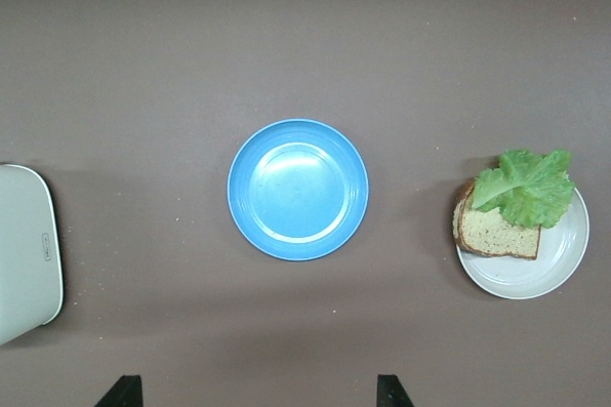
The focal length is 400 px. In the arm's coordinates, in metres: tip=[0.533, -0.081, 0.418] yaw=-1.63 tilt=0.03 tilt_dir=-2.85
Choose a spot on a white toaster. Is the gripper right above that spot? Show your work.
White toaster: pixel (8, 267)
Spot straight below the gripper: (276, 241)
Offset right in the image ≈ -0.310 m
Offset up in the image ≈ -0.007 m
Image right, in the arm's axes = (cos(yaw), sin(yaw)) = (cos(-1.63), sin(-1.63)) = (-0.059, -0.998)
Image up, in the arm's axes = (-sin(yaw), cos(yaw)) = (0.998, -0.059)
Move = offset right × image right + offset up × image up = -0.310 × (-0.059, -0.998) + (-0.007) × (0.998, -0.059) = (0.011, 0.310) m
New position = tip + move = (0.533, -0.081) + (0.011, 0.310) = (0.544, 0.229) m
Length of the move = √(0.011² + 0.310²) = 0.310 m
Lined up (within 0.02 m)? 0.310 ≥ 0.02, so no
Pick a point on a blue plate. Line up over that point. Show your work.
Blue plate: pixel (297, 176)
Spot straight below the gripper: (276, 241)
Offset right in the image ≈ 0.033 m
Offset up in the image ≈ 0.093 m
Image right, in the arm's axes = (cos(yaw), sin(yaw)) = (cos(-1.63), sin(-1.63)) = (-0.059, -0.998)
Image up, in the arm's axes = (-sin(yaw), cos(yaw)) = (0.998, -0.059)
Move = offset right × image right + offset up × image up = 0.033 × (-0.059, -0.998) + 0.093 × (0.998, -0.059) = (0.091, -0.038) m
New position = tip + move = (0.533, -0.081) + (0.091, -0.038) = (0.624, -0.119) m
Length of the move = √(0.091² + (-0.038)²) = 0.099 m
Lined up to begin with (within 0.02 m)? 0.099 ≥ 0.02, so no
